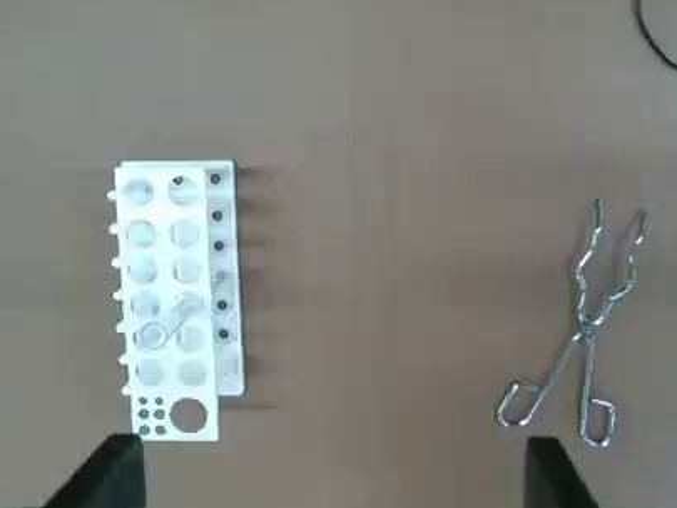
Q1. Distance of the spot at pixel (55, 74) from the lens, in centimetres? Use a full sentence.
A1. The spot at pixel (55, 74) lies at roughly 57.9 cm from the camera.

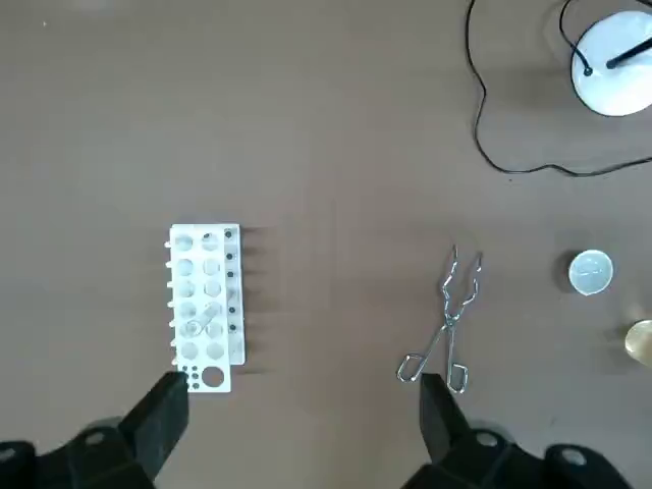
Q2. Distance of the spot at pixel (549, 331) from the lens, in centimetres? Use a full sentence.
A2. The spot at pixel (549, 331) lies at roughly 61.6 cm from the camera.

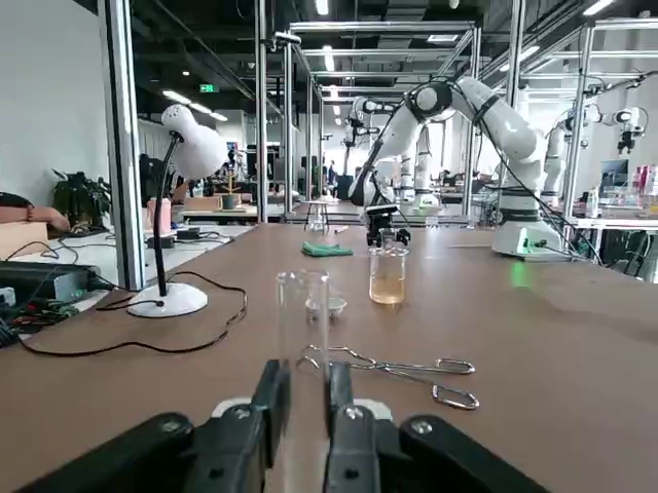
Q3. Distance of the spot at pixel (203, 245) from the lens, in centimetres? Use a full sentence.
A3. The spot at pixel (203, 245) lies at roughly 141.5 cm from the camera.

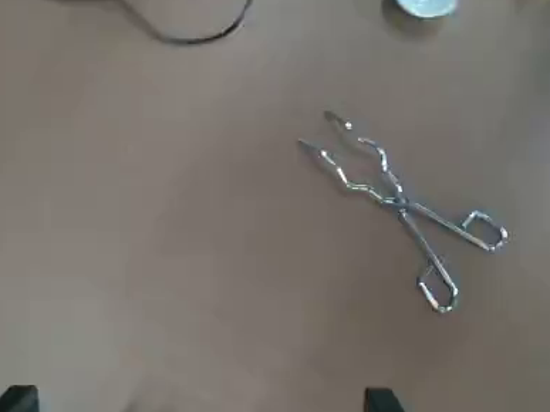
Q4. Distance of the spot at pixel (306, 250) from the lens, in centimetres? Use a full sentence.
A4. The spot at pixel (306, 250) lies at roughly 54.7 cm from the camera.

